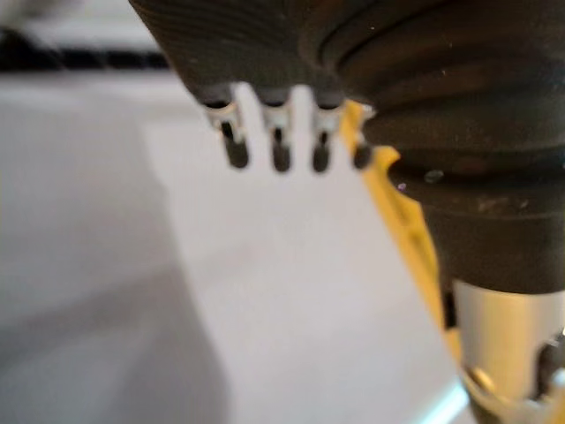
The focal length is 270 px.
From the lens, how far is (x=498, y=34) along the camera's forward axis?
0.071 metres

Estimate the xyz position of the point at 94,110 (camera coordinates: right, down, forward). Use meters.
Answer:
(-0.469, -0.262, 0.641)

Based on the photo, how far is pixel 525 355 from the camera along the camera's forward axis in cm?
19.6

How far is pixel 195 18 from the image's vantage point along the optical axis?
0.460 ft

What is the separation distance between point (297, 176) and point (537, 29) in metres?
0.762

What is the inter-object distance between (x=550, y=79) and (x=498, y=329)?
0.554ft

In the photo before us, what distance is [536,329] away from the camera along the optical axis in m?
0.185

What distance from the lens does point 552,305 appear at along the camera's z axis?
17.6 cm

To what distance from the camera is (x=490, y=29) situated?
0.232 ft

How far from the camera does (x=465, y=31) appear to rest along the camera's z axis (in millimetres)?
75

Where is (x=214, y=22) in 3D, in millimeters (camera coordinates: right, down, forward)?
(-40, -104, 141)

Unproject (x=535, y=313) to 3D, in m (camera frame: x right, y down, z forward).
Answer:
(0.163, 0.062, 0.179)

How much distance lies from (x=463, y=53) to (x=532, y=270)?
0.452ft

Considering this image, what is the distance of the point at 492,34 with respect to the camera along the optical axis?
7.1cm

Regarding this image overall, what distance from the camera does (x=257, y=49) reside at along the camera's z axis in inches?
6.23
